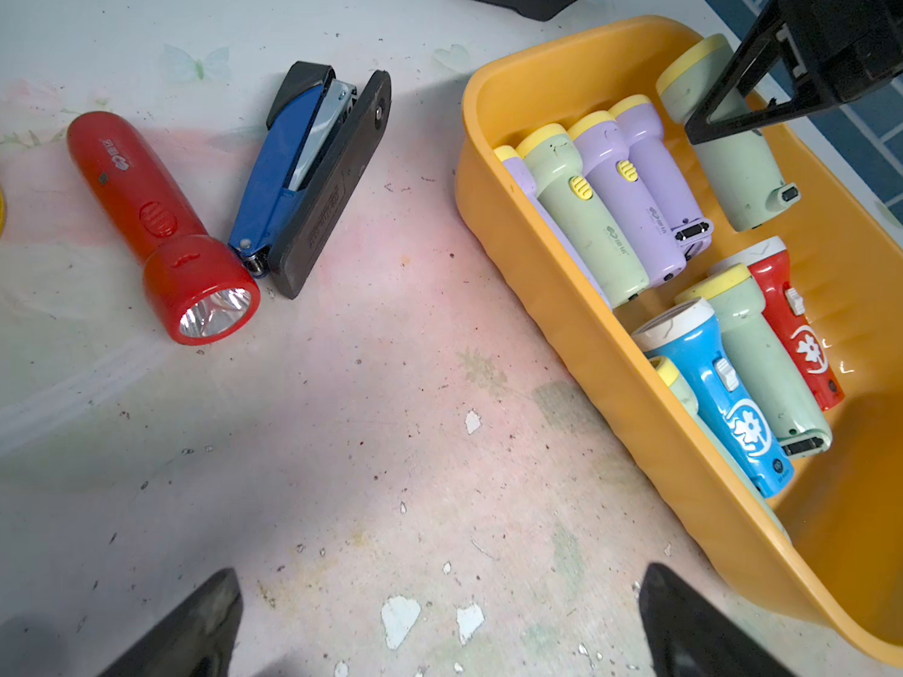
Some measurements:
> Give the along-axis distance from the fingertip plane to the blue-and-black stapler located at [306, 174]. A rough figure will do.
19 cm.
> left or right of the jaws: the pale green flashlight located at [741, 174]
Right.
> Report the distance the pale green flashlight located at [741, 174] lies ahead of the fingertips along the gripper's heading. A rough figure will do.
23 cm.
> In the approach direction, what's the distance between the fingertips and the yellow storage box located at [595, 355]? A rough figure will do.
14 cm.
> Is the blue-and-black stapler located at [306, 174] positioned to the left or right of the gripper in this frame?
Left.
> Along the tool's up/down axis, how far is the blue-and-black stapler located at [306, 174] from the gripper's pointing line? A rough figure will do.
6 cm up.
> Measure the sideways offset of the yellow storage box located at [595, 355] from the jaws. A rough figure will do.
9 cm to the right.
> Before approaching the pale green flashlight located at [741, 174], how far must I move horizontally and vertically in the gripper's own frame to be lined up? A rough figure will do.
21 cm to the right, 6 cm up.
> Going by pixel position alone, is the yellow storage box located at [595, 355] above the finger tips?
Yes.
